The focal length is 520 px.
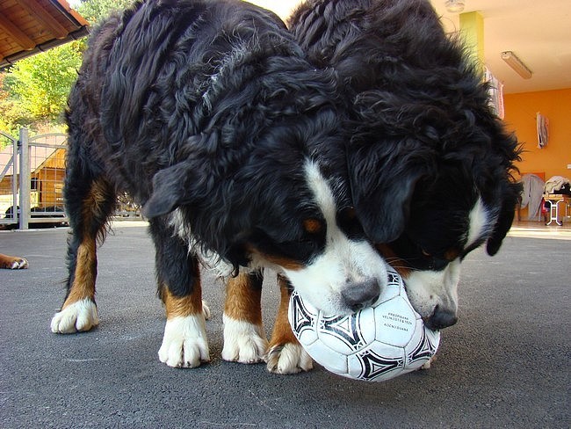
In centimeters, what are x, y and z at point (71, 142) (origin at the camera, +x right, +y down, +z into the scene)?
(-115, -39, 279)

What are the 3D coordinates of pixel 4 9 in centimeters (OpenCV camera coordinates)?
(-374, -273, 692)

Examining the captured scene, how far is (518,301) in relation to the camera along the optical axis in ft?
10.3

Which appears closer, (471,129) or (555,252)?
(471,129)

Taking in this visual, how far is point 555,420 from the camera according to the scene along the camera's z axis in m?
1.40

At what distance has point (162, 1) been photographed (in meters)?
1.91

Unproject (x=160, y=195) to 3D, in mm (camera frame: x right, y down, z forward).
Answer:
(-340, -51, 1409)

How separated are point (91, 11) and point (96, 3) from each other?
826mm

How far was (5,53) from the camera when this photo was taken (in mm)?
8086

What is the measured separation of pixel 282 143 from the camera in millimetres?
1457

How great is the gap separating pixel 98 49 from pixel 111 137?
1.57ft

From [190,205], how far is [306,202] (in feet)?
1.23

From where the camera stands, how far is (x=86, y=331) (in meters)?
2.41

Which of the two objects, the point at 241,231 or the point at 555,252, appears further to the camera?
the point at 555,252

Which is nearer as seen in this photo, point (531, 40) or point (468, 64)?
point (468, 64)

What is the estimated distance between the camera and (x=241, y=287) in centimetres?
209

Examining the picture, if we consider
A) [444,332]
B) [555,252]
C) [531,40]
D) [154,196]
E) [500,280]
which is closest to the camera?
[154,196]

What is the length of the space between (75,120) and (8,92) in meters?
28.4

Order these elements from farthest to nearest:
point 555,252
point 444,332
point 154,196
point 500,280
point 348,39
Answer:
point 555,252 → point 500,280 → point 444,332 → point 348,39 → point 154,196

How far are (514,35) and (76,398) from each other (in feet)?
34.3

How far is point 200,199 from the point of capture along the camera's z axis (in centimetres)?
149

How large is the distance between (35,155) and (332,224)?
10.3m

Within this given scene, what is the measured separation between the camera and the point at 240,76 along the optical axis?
158 cm
